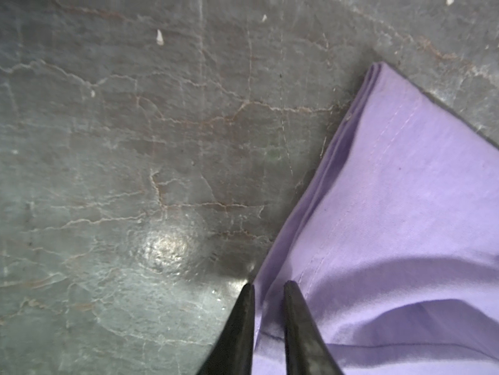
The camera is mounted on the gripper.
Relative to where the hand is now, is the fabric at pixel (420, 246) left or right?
right

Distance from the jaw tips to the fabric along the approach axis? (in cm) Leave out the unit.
1.8

